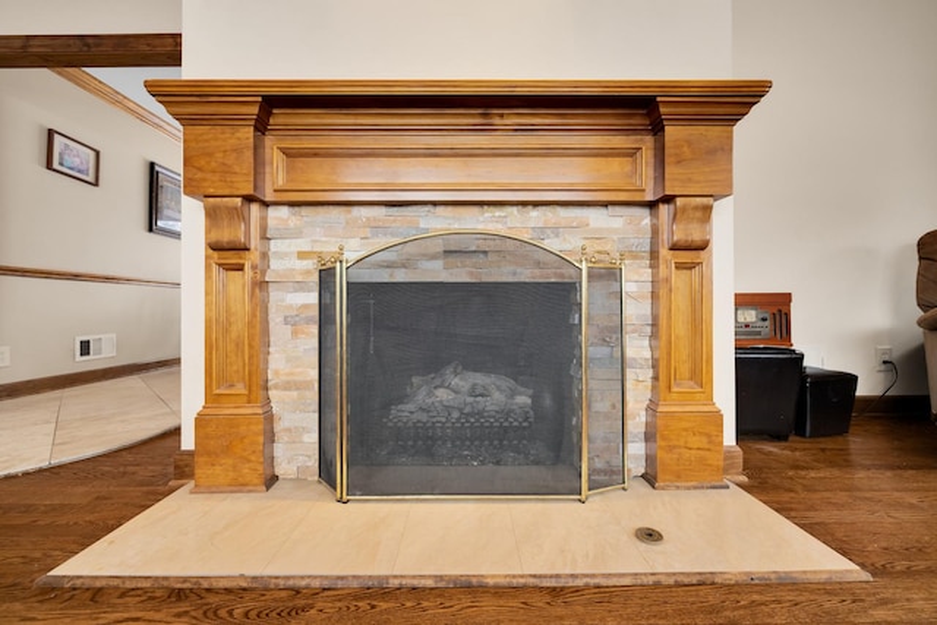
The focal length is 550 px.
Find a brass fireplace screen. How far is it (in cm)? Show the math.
Location: (472, 369)
Edges: (319, 369), (624, 372)
Size in pixels = √((624 − 319)² + (372 − 369)²) = 305 px
Actual size ≈ 88.0 cm
Depth = focal length × actual size / size in pixels = 550 × 88.0 / 305 = 158.7 cm
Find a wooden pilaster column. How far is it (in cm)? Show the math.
Location: (234, 353)
Edges: (234, 198), (234, 488)
Size in pixels = 488 − 198 = 290 px
Actual size ≈ 86.6 cm
Depth = focal length × actual size / size in pixels = 550 × 86.6 / 290 = 164.2 cm
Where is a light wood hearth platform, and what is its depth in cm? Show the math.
Location: (451, 545)
Edges: (41, 580), (867, 574)
Size in pixels = √((867 − 41)² + (580 − 574)²) = 826 px
Actual size ≈ 199.0 cm
Depth = focal length × actual size / size in pixels = 550 × 199.0 / 826 = 132.5 cm
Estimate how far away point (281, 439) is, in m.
1.73
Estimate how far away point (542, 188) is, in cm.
168.7
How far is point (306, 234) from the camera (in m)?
1.74
